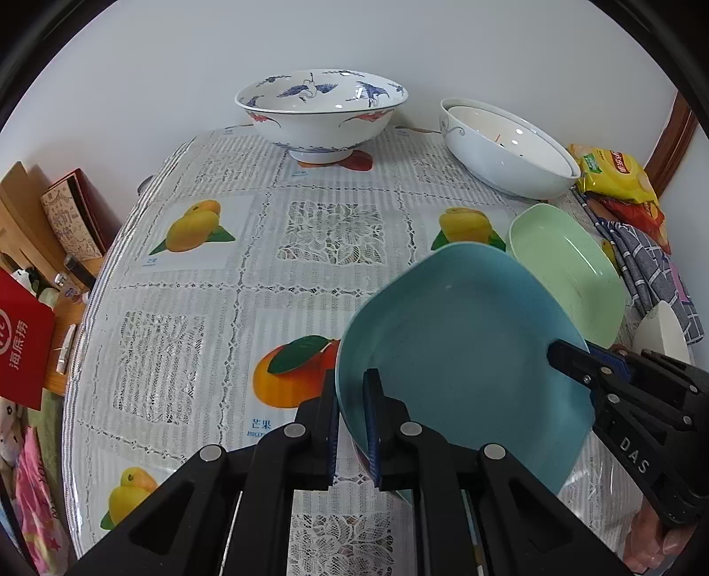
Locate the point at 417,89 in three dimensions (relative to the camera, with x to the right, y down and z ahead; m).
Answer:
(0.095, -0.310, 0.285)

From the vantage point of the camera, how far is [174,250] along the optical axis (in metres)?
0.197

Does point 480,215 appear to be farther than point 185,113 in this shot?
No

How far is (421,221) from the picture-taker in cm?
21.8

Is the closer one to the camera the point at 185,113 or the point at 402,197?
the point at 402,197

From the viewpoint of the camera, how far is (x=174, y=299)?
0.574 ft

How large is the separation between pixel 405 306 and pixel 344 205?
130 millimetres

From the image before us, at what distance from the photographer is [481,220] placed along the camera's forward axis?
219mm

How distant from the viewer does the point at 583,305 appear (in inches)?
7.69

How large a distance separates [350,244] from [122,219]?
56.3 cm

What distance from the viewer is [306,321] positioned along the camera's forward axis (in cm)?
17.4

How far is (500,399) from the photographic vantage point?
13.2cm

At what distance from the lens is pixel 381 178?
252 mm

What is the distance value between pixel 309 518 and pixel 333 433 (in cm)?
8.6

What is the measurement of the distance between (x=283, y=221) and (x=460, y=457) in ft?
0.678

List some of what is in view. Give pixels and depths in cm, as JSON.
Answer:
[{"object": "teal square plate", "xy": [460, 336], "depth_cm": 14.4}, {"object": "blue-patterned bowl", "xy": [321, 113], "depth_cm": 17.3}]

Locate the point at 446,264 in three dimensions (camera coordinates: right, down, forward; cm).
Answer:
(5.5, -2.5, 14.8)

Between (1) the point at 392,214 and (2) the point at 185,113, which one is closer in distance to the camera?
(1) the point at 392,214
